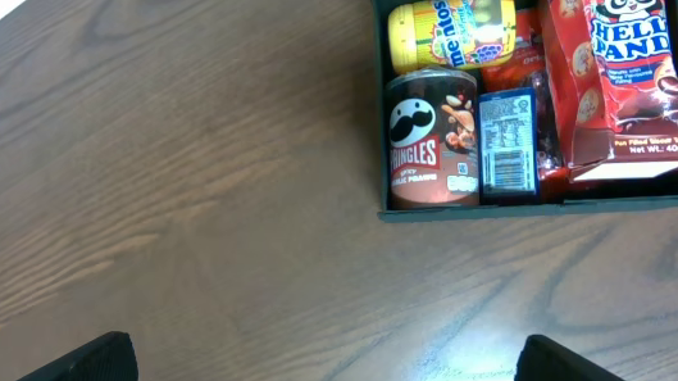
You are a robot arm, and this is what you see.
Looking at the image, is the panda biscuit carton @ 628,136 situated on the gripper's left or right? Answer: right
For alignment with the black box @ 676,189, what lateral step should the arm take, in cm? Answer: right 22.2 centimetres
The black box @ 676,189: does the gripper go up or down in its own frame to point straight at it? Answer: down
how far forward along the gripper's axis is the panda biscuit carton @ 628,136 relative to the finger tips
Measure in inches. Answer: 6.3 inches
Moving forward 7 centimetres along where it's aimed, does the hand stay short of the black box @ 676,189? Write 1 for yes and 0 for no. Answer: 1
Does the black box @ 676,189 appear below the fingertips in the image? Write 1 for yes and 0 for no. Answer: 0
